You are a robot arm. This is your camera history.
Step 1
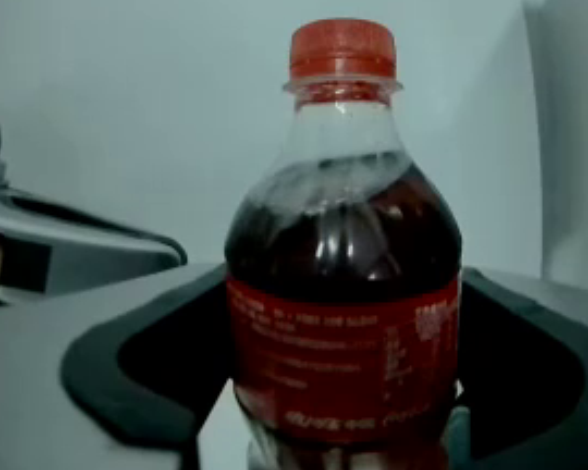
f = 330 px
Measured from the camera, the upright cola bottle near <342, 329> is 6.6 centimeters away.
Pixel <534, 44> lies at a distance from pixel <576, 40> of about 7.0 centimeters.
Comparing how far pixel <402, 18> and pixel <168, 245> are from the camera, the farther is pixel <402, 18>.
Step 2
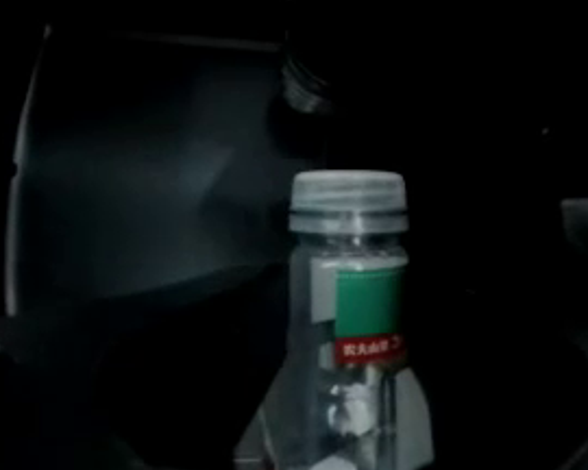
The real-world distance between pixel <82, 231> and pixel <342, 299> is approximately 26.0 centimeters.
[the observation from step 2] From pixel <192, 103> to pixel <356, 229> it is 22.9 centimeters.
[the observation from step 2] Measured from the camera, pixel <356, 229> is 9.8 centimeters away.
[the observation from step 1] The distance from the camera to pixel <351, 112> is 7.1 centimeters.
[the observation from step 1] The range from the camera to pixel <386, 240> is 6.5 centimeters.
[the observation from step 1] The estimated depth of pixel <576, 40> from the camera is 27.1 centimeters.
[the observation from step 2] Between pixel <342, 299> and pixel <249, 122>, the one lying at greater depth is pixel <249, 122>.
